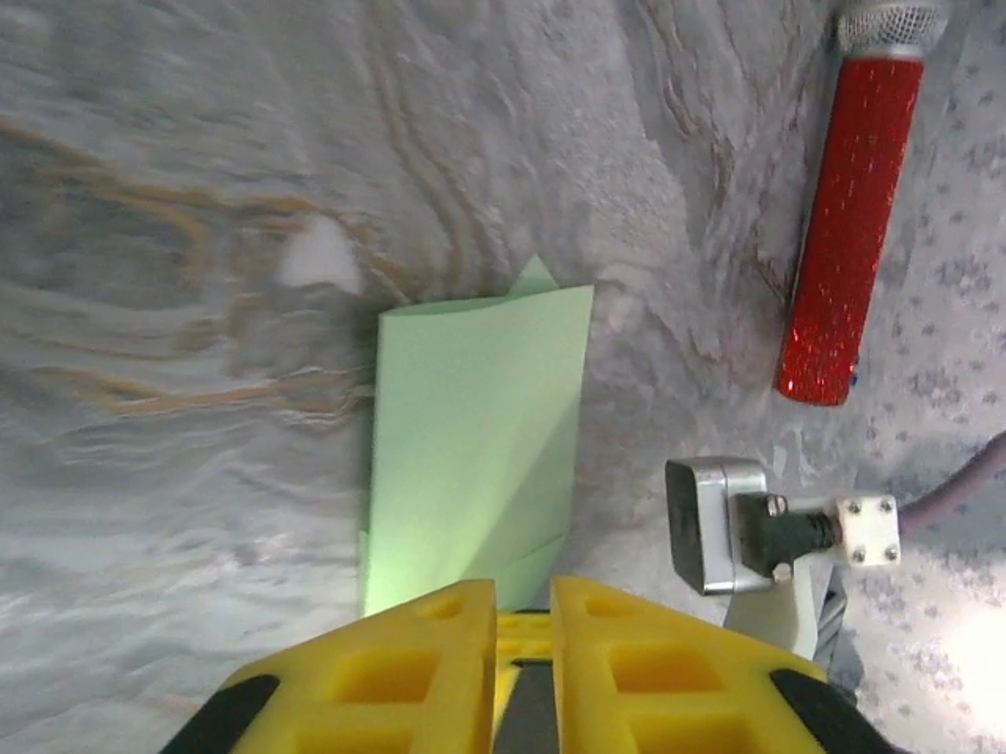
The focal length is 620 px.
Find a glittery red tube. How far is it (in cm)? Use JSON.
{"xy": [877, 90], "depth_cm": 31.1}
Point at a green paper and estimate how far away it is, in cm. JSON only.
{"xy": [480, 377], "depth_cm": 18.6}
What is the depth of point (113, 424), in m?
0.122
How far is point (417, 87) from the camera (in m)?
0.155
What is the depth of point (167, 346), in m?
0.126
